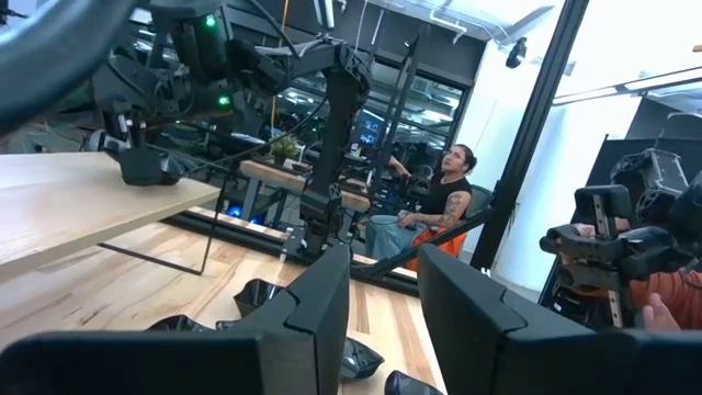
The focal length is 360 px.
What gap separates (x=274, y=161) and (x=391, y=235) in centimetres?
92.8

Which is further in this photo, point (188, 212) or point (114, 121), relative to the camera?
point (188, 212)

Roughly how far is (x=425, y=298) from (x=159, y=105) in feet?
1.367

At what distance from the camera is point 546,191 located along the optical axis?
3.608m

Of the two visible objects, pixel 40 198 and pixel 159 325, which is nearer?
pixel 40 198

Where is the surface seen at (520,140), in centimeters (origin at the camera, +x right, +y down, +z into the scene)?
(34.6, -12.4, 73.3)

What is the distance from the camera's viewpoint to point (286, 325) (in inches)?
2.36

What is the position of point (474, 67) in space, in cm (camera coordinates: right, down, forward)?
(139.7, -154.0, 408.1)

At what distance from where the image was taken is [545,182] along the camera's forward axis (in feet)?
11.927

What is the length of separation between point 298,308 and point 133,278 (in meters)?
0.557

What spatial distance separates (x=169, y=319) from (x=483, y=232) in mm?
624

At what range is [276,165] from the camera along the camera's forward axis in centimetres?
238.0

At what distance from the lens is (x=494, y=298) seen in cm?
7.0

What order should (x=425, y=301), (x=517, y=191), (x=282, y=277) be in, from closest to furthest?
(x=425, y=301), (x=282, y=277), (x=517, y=191)

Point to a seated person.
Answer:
[444,191]

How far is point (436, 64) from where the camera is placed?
13.602ft

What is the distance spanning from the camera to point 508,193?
0.751m

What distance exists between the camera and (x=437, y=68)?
4.147 metres
